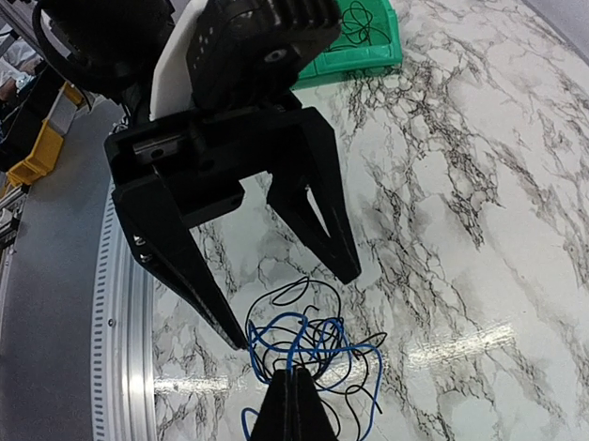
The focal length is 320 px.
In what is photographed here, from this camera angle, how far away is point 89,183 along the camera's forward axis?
21.30 inches

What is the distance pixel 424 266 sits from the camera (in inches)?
11.73

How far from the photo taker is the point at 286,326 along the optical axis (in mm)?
316

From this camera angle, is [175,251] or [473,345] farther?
[473,345]

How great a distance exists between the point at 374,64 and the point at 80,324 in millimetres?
575

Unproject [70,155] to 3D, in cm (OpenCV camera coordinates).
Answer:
(-52.3, -15.3, 62.5)

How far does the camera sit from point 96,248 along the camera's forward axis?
18.07 inches

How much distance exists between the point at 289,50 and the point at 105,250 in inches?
18.61

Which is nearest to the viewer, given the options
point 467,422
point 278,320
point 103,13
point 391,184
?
point 103,13

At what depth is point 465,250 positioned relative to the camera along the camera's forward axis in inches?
11.44

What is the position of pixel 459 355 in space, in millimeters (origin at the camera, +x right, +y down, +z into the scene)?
(151, 122, 252)

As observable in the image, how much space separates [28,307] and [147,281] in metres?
0.342

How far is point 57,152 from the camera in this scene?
651 millimetres

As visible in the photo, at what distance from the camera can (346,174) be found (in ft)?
1.212

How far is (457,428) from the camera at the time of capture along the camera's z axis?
0.223 metres

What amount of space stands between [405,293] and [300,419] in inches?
9.91

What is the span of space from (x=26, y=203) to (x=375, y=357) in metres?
0.851

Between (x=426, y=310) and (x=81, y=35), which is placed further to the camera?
(x=426, y=310)

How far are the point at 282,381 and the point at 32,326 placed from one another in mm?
623

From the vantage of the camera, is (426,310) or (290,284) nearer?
(426,310)

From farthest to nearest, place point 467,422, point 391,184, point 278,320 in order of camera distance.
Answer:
point 391,184
point 278,320
point 467,422

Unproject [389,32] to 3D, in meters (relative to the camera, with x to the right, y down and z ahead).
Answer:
(0.132, -0.260, 0.384)

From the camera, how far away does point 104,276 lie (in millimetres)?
427
